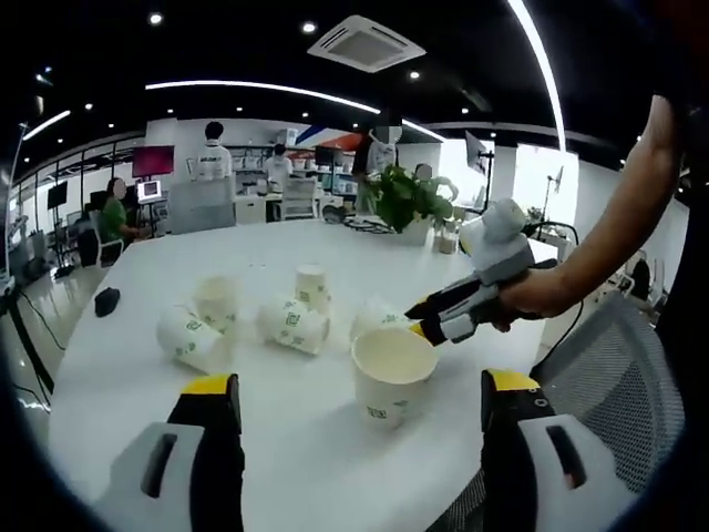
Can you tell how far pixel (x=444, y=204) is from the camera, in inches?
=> About 31.2in
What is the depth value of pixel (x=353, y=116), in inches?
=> About 219.8in
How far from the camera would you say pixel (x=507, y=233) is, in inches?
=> About 7.4in
